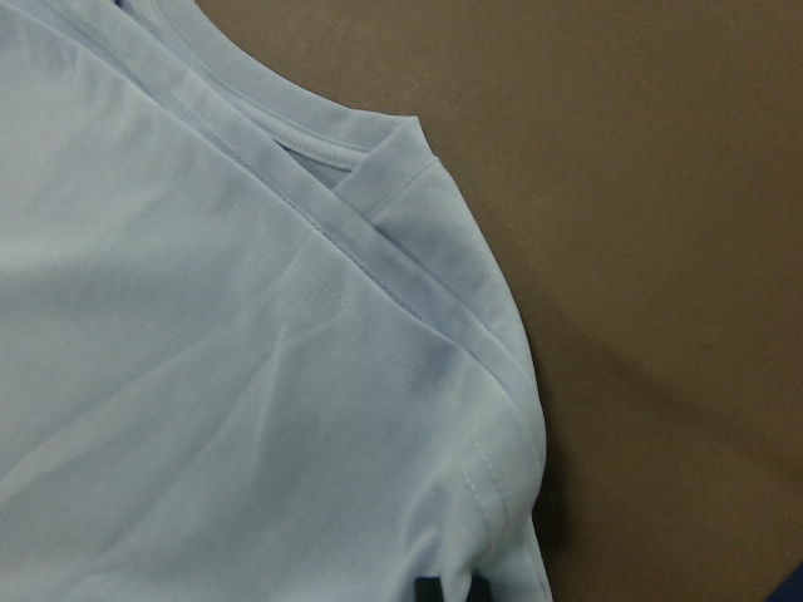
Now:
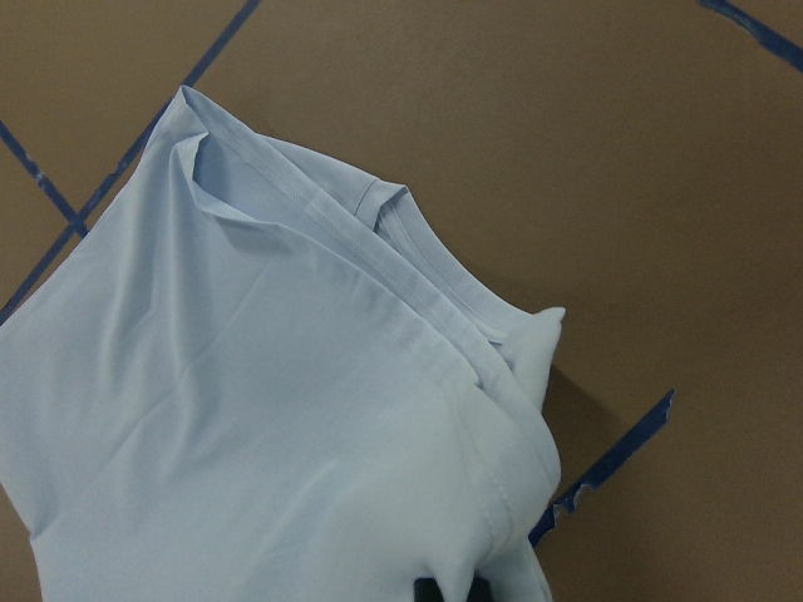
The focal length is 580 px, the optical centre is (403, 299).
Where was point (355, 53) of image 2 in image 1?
out of view
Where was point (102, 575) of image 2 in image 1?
out of view
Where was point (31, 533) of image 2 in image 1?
out of view
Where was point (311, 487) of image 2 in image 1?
out of view
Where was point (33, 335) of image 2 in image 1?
out of view
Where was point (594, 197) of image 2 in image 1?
[653, 143]
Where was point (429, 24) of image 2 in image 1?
out of view
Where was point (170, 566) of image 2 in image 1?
out of view
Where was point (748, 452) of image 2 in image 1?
out of view
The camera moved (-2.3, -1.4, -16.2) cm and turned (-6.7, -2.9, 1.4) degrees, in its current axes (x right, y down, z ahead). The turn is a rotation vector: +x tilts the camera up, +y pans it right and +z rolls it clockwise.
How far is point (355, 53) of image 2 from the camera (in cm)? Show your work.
In image 1: out of view, so can't triangulate
Depth by eye ≈ 39.9 cm
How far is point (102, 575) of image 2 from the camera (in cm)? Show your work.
In image 1: out of view, so can't triangulate
Depth by eye ≈ 38.4 cm
